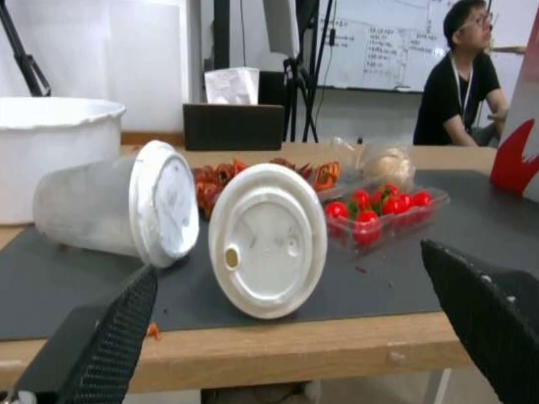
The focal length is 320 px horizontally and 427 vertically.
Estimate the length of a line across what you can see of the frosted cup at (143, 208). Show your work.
True span ≈ 15.2 cm
Edge pixels: (50, 238), (195, 192)
Apparent span = √((195 - 50)² + (238 - 192)²) = 152 px
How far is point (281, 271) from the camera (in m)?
0.23
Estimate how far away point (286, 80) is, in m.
2.24
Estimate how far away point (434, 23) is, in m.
2.58
